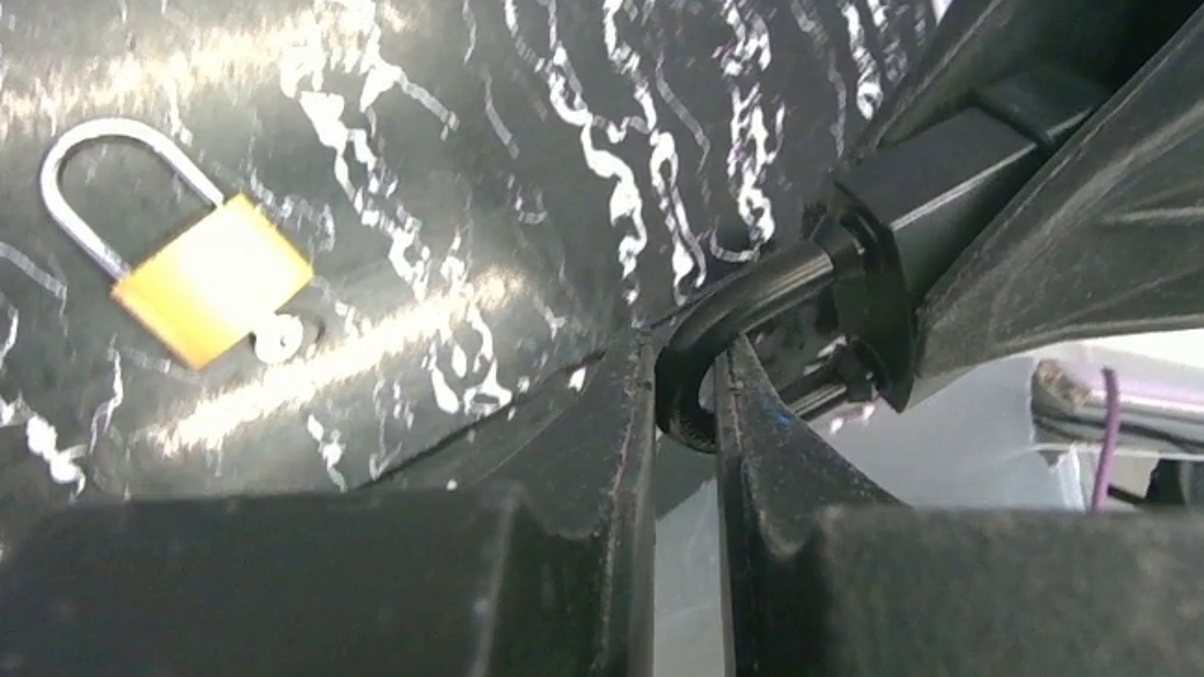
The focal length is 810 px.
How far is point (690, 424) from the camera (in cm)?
13.5
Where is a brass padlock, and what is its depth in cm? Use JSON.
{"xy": [205, 292], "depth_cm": 35.5}
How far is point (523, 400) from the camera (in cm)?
47.0
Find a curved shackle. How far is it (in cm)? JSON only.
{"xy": [112, 127], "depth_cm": 34.7}
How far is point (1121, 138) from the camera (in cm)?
11.9
